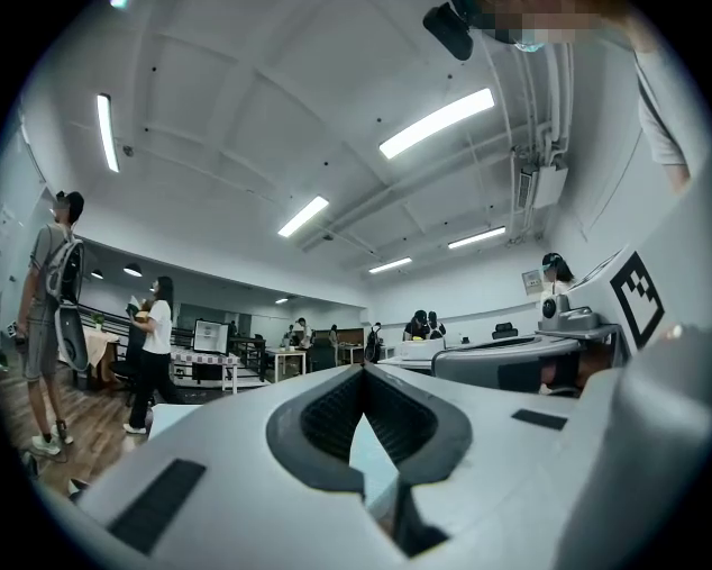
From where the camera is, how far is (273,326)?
5.472 m

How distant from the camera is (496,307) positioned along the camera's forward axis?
3557mm

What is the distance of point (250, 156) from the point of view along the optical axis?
2.043 metres

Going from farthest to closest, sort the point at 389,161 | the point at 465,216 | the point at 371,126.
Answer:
the point at 465,216 > the point at 389,161 > the point at 371,126

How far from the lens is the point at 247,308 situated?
5046 millimetres

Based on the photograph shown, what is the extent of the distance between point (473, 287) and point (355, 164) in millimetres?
4058

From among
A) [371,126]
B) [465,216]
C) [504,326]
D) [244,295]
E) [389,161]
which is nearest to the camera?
[371,126]

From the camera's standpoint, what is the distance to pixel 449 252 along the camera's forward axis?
13.831ft

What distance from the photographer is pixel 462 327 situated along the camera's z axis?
4.039m

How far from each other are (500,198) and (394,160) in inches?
90.47

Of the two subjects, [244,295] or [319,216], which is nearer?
[319,216]

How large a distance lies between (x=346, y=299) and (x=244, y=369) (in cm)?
344.5

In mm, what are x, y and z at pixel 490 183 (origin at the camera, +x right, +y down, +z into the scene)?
(2396, -1811, 2281)

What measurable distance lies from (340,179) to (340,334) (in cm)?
479.1

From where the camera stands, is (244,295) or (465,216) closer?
(465,216)

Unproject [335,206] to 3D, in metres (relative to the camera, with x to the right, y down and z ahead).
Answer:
(-0.418, -1.575, 3.198)

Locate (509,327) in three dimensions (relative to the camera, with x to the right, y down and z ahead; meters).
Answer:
(2.977, 0.840, 2.578)

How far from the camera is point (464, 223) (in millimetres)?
3265

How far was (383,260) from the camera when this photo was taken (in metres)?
4.628

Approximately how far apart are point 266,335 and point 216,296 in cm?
210.6

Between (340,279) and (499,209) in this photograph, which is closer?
(499,209)

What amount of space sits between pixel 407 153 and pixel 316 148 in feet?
4.398

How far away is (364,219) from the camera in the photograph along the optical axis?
3.521 m
